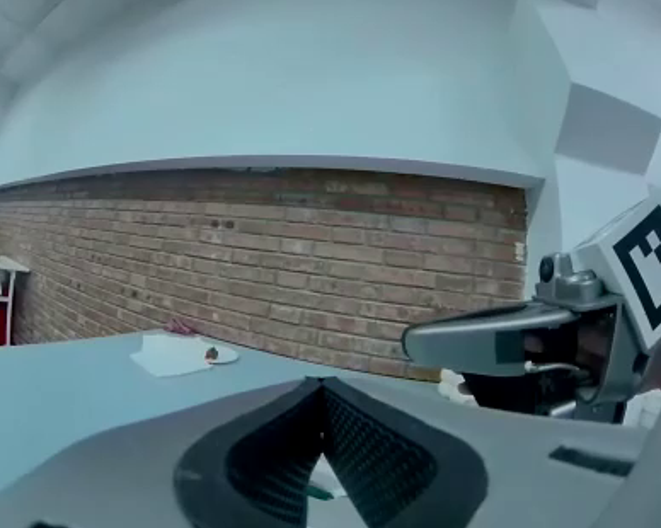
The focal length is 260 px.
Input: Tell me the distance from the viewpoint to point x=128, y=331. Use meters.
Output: 0.974 m
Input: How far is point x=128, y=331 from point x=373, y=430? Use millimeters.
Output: 1328 mm
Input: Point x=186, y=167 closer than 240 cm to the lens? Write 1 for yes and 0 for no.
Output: 1
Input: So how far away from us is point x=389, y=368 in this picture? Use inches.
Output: 31.4 in
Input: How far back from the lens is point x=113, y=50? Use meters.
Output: 1.123 m
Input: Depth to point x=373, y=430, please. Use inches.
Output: 2.8 in
